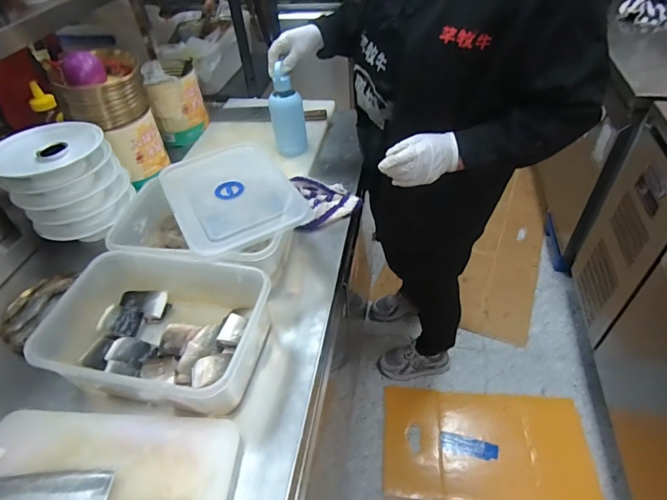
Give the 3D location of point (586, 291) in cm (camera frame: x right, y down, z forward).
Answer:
(88.6, 14.5, 147.6)

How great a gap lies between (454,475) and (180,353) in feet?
3.197

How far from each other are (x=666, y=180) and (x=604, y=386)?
61.5cm

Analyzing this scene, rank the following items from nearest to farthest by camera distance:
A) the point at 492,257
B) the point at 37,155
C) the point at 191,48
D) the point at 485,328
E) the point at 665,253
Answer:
1. the point at 37,155
2. the point at 665,253
3. the point at 191,48
4. the point at 485,328
5. the point at 492,257

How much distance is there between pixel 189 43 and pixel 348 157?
0.593 metres

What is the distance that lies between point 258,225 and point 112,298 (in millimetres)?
274

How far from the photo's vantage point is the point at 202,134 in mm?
1117

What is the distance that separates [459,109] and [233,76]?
80.6cm

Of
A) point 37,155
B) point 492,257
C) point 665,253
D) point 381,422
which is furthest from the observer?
point 492,257

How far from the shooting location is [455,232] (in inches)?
39.25

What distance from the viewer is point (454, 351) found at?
4.973 ft

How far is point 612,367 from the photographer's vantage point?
4.019 ft

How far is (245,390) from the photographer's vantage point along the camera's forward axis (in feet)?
2.035

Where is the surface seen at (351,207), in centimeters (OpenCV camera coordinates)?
(3.8, -8.9, 88.2)

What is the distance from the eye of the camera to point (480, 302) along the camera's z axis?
1.626 metres

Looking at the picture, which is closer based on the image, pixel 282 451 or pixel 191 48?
pixel 282 451

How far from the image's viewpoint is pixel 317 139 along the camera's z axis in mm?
1082

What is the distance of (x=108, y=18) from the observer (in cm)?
121.8

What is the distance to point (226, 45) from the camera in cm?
122.9

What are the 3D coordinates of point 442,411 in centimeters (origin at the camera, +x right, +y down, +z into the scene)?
(34.8, 51.8, 134.7)

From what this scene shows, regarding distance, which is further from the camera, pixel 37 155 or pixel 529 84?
pixel 37 155

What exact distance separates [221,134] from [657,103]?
1.204 m

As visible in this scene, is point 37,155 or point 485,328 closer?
point 37,155
